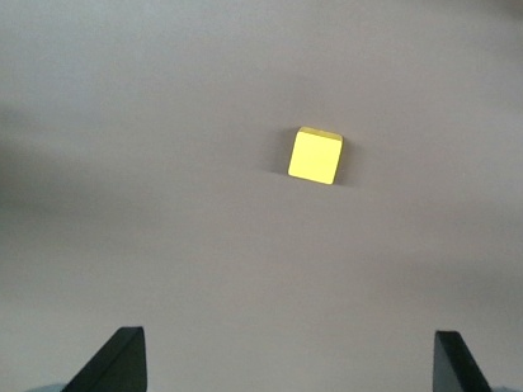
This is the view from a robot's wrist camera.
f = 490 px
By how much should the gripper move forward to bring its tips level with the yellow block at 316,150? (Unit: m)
Roughly 0.367m.
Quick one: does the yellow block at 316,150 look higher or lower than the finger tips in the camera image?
Higher.
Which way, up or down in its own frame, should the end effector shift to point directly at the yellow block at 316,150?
Up.
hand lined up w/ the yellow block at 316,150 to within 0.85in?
No.
